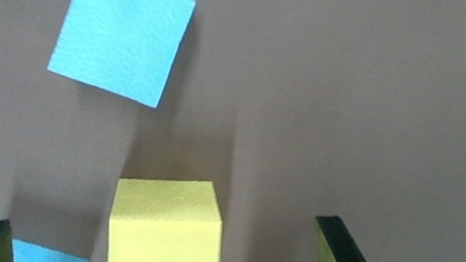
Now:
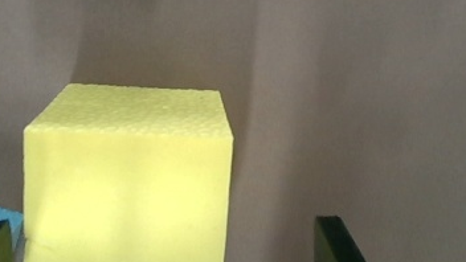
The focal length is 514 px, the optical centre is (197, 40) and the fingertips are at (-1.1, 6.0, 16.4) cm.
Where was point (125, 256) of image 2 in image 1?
out of view
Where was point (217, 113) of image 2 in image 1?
[211, 201]
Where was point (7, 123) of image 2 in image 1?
[80, 202]
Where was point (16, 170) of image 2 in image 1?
[86, 231]
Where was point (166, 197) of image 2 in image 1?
[184, 255]
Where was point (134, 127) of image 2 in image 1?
[167, 216]
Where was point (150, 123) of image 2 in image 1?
[175, 212]
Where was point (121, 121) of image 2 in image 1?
[158, 211]
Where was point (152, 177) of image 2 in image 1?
[176, 244]
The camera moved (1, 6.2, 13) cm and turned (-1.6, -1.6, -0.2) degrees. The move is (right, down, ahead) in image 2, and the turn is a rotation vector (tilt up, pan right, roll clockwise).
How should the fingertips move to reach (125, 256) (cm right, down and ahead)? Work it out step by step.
Match in image 1: out of view, so can't triangulate
Depth by eye ≈ 14.7 cm
Right of the camera = (x - centre x) × depth / focal length = (125 - 197) × 14.7 / 514 = -2.1 cm
Down from the camera = (y - centre y) × depth / focal length = (256 - 40) × 14.7 / 514 = 6.2 cm
From the fingertips = (right, down, depth) - fingertips = (-2.1, 6.2, 14.7) - (-1.1, 6.0, 16.4) = (-1.0, 0.2, -1.7) cm
Between the fingers? yes
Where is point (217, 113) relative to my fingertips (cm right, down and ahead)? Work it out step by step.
Match in image 1: (211, 201)
Lens distortion: small
Corrected for the turn = (211, 201) rotated by (1.6, 1.6, 0.2) degrees = (225, 186)
Parallax in y = 186 - 113 = 73 px
Pixels from centre = 186 - 40 = 146 px
Depth = (focal length × move down - pixels from centre × move ahead) / parallax = (514 × 6.2 - 146 × 13) / 73 = (3186.8 - 1898) / 73 = 1288.8 / 73 = 17.7 cm
Right of the camera = (x - centre x) × depth / focal length = (217 - 197) × 17.7 / 514 = 0.7 cm
Down from the camera = (y - centre y) × depth / focal length = (113 - 40) × 17.7 / 514 = 2.5 cm
From the fingertips = (right, down, depth) - fingertips = (0.7, 2.5, 17.7) - (-1.1, 6.0, 16.4) = (1.8, -3.5, 1.3) cm
Between the fingers? no
